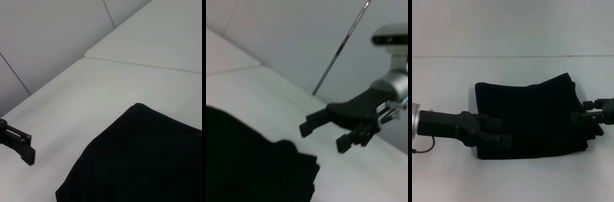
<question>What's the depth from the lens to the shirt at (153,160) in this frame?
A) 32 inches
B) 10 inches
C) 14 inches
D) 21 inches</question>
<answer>C) 14 inches</answer>
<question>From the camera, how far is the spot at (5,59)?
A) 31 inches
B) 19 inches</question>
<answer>A) 31 inches</answer>
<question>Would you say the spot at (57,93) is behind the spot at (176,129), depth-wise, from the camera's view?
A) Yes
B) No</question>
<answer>A) Yes</answer>
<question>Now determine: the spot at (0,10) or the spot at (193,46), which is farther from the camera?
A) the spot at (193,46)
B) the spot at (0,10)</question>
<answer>B) the spot at (0,10)</answer>
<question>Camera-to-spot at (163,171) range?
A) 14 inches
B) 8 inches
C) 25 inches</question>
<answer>A) 14 inches</answer>
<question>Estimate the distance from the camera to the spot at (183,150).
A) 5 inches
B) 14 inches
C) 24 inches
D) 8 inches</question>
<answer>B) 14 inches</answer>
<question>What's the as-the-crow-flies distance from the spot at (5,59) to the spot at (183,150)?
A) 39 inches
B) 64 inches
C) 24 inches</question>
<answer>C) 24 inches</answer>
